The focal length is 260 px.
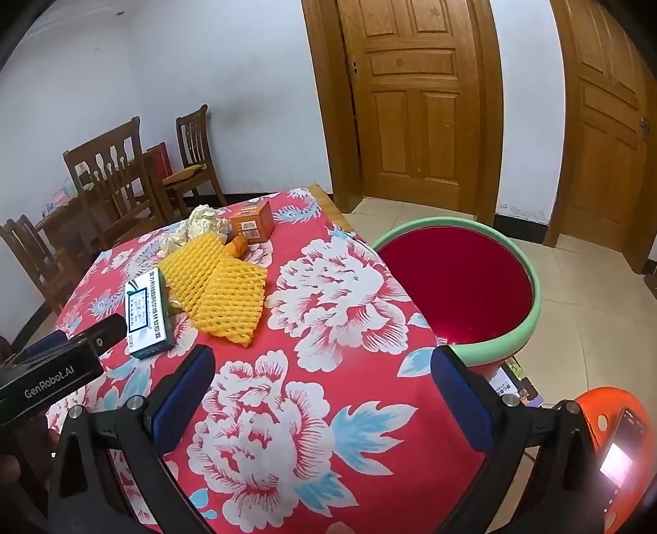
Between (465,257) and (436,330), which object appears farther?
(436,330)

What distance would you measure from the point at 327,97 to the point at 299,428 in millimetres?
1489

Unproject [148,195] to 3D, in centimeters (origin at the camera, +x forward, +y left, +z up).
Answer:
(102.9, 90.8, 37.1)

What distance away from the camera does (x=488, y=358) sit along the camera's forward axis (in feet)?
0.594

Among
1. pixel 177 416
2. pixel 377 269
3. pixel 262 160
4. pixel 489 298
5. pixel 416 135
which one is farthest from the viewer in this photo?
pixel 262 160

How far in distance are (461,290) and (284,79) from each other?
150.8cm

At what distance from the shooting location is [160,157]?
1.847 meters

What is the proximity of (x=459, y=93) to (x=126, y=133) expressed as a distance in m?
1.701

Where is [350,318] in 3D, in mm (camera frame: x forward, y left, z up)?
(218, -19, -44)

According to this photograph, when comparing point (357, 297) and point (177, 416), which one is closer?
point (177, 416)

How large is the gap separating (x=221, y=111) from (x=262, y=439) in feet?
6.554

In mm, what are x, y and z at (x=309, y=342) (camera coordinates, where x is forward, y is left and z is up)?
(202, 15, -61)

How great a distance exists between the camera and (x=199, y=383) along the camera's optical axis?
86mm

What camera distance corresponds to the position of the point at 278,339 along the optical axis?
20.9cm

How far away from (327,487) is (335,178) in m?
1.550

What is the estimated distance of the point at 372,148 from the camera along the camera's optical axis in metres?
1.542

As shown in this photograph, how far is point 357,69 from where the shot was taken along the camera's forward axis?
1.242 metres

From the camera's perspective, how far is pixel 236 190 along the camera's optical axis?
192.4 centimetres

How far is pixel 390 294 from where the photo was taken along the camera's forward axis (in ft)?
0.757

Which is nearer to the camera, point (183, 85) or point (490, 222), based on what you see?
point (490, 222)

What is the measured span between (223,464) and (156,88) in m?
2.765

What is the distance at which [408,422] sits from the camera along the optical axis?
0.448ft

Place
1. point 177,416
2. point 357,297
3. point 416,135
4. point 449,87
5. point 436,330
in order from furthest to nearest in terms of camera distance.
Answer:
point 416,135, point 449,87, point 436,330, point 357,297, point 177,416
